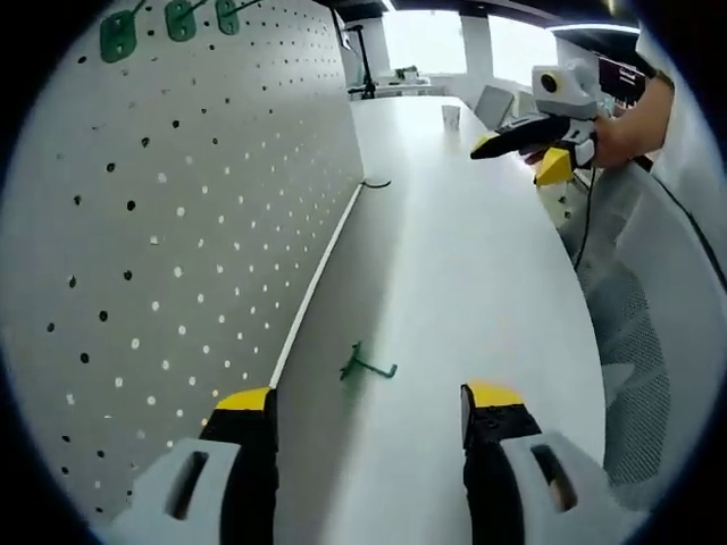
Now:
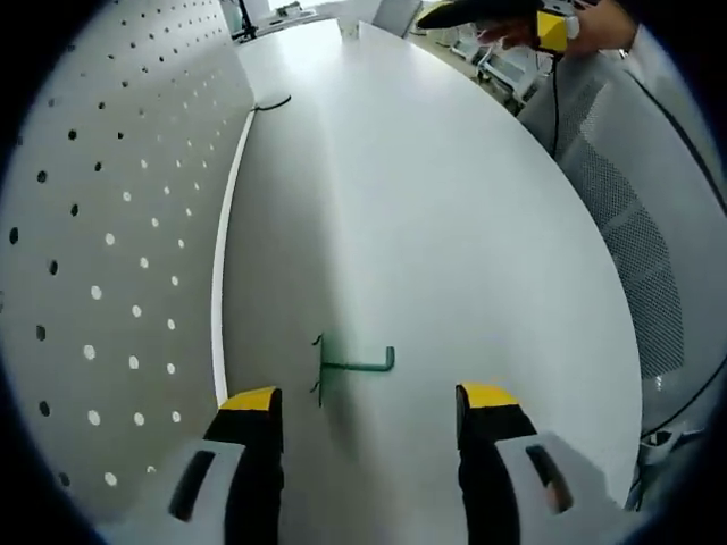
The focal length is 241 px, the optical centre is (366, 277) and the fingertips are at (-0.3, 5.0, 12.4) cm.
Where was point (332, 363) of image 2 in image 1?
[359, 361]
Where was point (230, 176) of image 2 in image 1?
[330, 242]
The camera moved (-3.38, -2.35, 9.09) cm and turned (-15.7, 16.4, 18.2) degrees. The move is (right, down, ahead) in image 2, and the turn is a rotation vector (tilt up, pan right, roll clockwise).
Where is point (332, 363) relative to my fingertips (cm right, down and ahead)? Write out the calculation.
Match in image 1: (359, 361)
Lens distortion: small
Corrected for the turn = (359, 361) rotated by (15.7, -16.4, -18.2) degrees = (307, 303)
Disparity in y = 303 - 363 = -60 px
Pixels from centre = 303 - 277 = 26 px
Depth = (focal length * move down - pixels from centre * move ahead) / disparity = (241 * (-2.35) - 26 * 9.09) / (-60) = (-566.35 - 236.34) / (-60) = -802.69 / (-60) = 13.4 cm
Right of the camera ~ -2.0 cm
Down from the camera ~ 5.1 cm
From the fingertips = (right, down, depth) - fingertips = (-2.0, 5.1, 13.4) - (-0.3, 5.0, 12.4) = (-1.7, 0.1, 1.0) cm
Is that point where the fingertips would close? maybe
